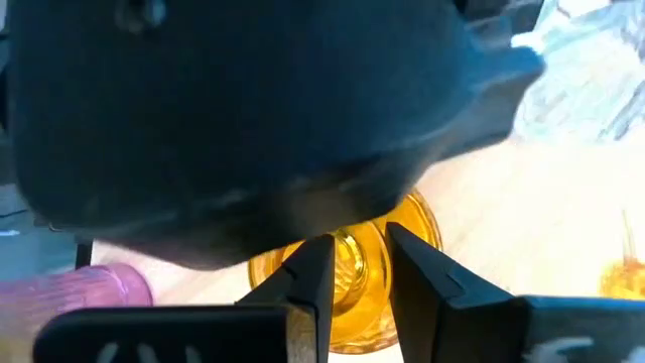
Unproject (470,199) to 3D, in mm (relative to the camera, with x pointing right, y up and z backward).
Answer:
(83, -10, -194)

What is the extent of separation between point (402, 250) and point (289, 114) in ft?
0.190

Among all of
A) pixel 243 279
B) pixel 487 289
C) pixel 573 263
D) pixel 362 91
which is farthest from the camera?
pixel 243 279

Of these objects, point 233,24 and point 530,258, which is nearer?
point 233,24

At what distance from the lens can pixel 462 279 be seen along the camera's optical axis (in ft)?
0.221

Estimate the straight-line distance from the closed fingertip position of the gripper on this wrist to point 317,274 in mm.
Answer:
42

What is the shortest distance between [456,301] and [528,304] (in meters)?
0.022

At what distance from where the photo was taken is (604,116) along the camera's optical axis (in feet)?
0.605

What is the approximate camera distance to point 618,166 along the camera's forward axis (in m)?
0.180

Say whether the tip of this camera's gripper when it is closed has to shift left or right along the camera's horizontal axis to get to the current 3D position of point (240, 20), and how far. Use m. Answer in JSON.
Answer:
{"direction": "left", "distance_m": 0.021}

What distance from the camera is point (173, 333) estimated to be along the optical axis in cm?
3.5

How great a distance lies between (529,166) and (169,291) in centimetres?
24.4

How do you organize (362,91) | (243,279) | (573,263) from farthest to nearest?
(243,279) → (573,263) → (362,91)

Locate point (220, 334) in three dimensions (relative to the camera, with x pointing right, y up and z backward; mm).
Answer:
(-12, -17, -35)

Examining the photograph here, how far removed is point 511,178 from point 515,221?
0.081 ft

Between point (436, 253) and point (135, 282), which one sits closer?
point (436, 253)

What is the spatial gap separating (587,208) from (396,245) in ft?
0.511

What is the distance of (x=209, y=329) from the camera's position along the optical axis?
3.5 centimetres

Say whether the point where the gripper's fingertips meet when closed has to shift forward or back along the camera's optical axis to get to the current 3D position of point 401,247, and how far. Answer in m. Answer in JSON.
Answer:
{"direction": "back", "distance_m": 0.024}

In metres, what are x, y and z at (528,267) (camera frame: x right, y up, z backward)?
(0.112, -0.048, -0.182)

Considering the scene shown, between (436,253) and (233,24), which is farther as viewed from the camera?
(436,253)

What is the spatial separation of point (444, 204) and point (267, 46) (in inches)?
7.04

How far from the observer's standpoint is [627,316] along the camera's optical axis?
0.114ft

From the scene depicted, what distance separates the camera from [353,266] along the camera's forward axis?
106mm

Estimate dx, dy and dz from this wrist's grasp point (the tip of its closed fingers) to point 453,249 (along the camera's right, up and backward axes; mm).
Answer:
(62, -21, -83)

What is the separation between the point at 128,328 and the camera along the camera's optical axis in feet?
0.115

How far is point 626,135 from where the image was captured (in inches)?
7.12
